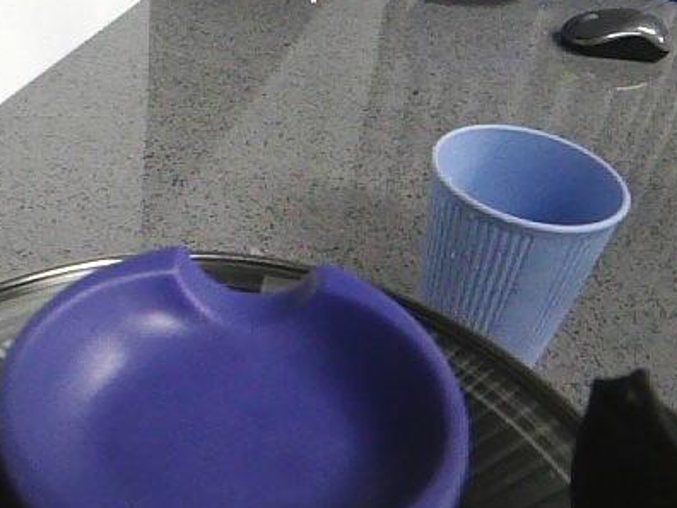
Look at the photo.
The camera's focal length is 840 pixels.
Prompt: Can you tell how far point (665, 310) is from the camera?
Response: 47.5 centimetres.

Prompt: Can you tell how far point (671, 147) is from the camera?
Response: 63.8 centimetres.

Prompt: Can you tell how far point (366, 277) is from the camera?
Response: 45.2 centimetres.

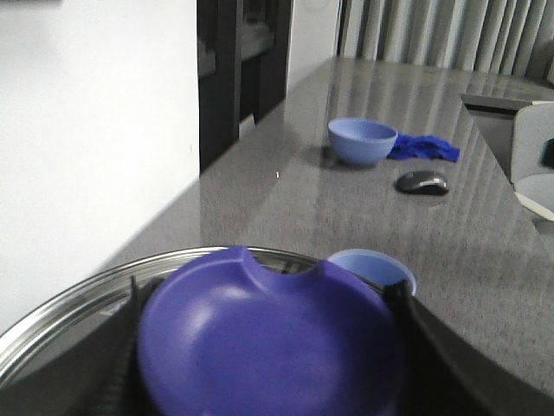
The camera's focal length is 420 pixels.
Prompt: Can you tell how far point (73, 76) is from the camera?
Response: 42.9 centimetres.

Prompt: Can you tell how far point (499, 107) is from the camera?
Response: 167.8 centimetres.

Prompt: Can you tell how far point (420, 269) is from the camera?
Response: 57.9 centimetres.

